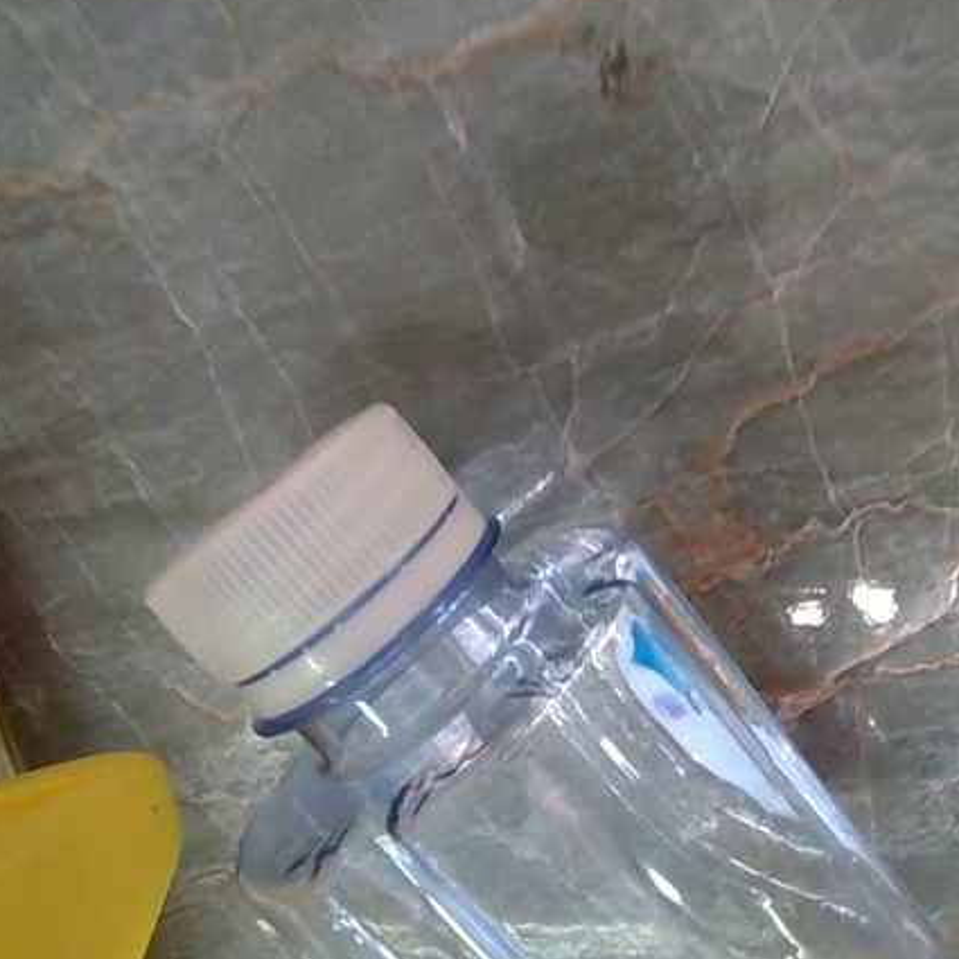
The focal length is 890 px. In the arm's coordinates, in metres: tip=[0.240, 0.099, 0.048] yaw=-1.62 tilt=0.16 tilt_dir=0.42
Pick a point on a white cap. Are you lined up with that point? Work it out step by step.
White cap: pixel (319, 562)
Spot straight below the gripper: (630, 634)
Offset right in the image: about -0.031 m
Offset up in the image: about 0.024 m
Image right, in the arm's axes = (cos(yaw), sin(yaw)) = (cos(-1.62), sin(-1.62)) = (-0.049, -0.999)
Image up, in the arm's axes = (-sin(yaw), cos(yaw)) = (0.999, -0.049)
Move = offset right * image right + offset up * image up = -0.031 * (-0.049, -0.999) + 0.024 * (0.999, -0.049) = (0.025, 0.030) m
Target = tip + move = (0.240, 0.099) + (0.025, 0.030) = (0.265, 0.129) m
Distance to move = sqrt(0.025^2 + 0.030^2) = 0.039 m
Lined up (within 0.02 m)? 0.039 >= 0.02, so no
